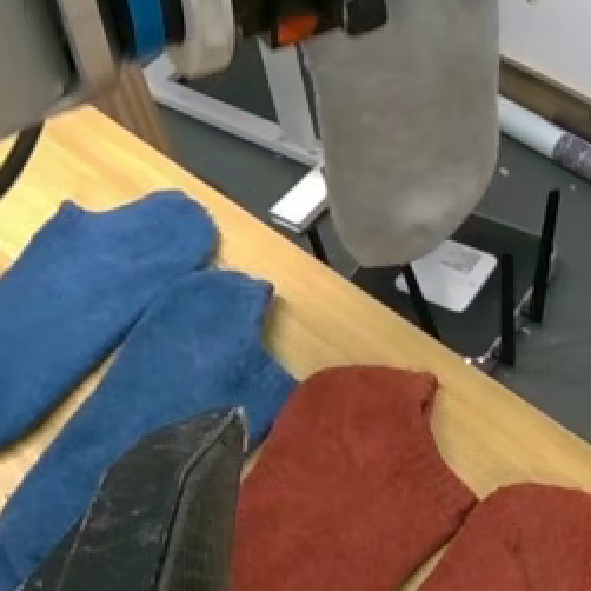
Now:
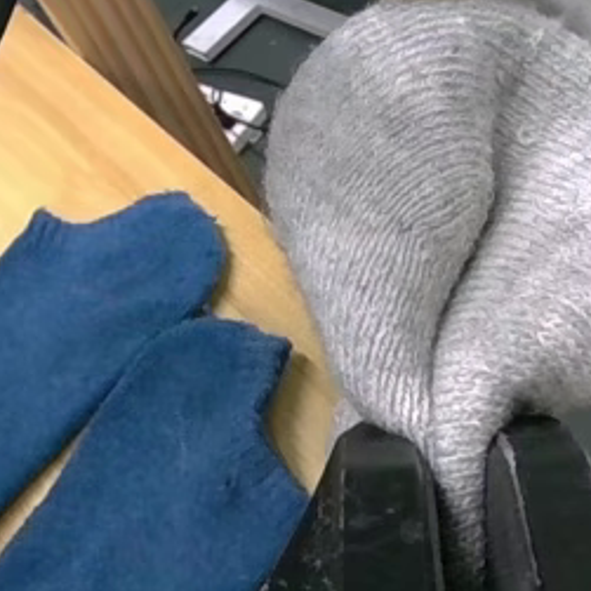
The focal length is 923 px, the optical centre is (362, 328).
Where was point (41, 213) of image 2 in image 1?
[67, 203]
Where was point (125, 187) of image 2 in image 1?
[129, 189]
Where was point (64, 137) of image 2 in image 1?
[73, 156]
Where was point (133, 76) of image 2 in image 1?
[117, 117]
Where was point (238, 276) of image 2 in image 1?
[227, 248]
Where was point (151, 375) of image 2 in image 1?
[170, 309]
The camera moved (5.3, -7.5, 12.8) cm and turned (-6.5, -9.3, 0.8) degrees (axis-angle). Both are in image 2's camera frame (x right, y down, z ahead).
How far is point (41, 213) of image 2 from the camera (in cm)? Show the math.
Same point in image 1: (67, 203)
Lens distortion: small
With the camera's turn undone = (67, 203) rotated by (6.5, 9.3, -0.8) degrees = (219, 104)
Disparity in x = 219 − 41 = 178 px
Pixels from centre = 219 − 362 = -143 px
Depth = (focal length × move right − pixels from centre × move ahead) ÷ disparity = (923 × 5.3 − (-143) × 12.8) ÷ 178 = (4891.9 − (-1830.4)) ÷ 178 = 6722.3 ÷ 178 = 37.8 cm
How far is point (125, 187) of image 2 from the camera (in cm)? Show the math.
Same point in image 1: (129, 189)
Lens distortion: small
With the camera's turn undone = (129, 189) rotated by (6.5, 9.3, -0.8) degrees = (277, 87)
Disparity in x = 277 − 125 = 152 px
Pixels from centre = 277 − 362 = -85 px
Depth = (focal length × move right − pixels from centre × move ahead) ÷ disparity = (923 × 5.3 − (-85) × 12.8) ÷ 152 = (4891.9 − (-1088)) ÷ 152 = 5979.9 ÷ 152 = 39.3 cm
